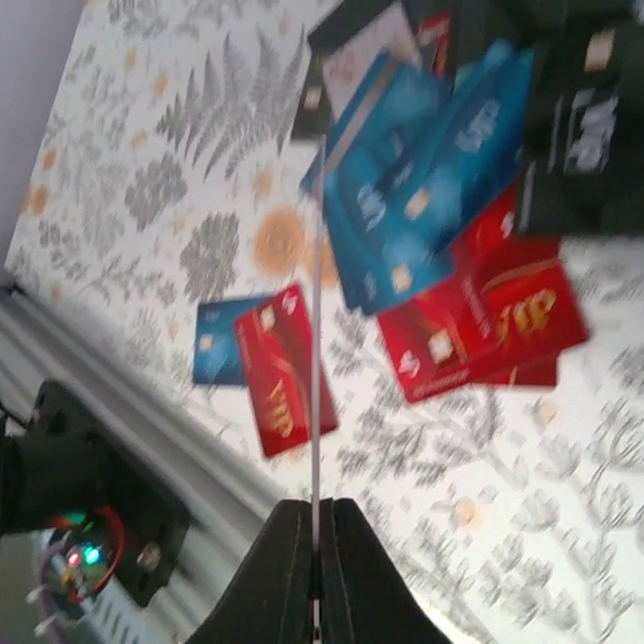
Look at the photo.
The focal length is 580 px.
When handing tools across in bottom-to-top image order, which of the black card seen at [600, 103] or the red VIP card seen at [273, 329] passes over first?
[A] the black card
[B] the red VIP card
B
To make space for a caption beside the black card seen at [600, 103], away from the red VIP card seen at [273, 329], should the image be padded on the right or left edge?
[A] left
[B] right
B
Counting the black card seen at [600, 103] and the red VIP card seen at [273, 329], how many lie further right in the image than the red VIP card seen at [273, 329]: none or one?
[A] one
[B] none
A
